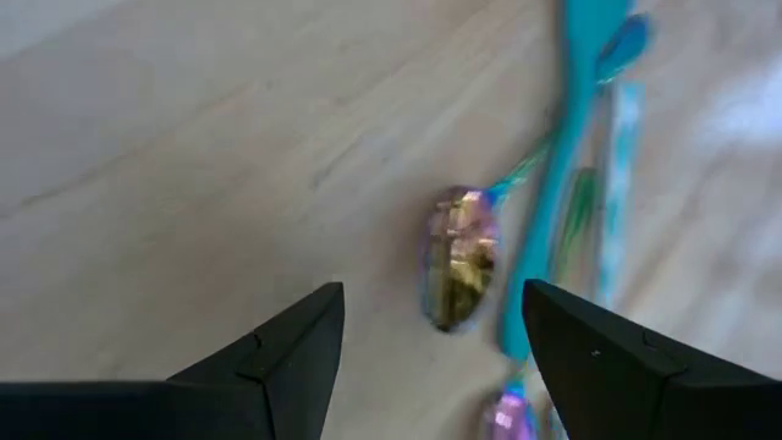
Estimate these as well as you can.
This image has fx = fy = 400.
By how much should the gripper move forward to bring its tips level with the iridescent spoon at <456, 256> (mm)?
7 millimeters
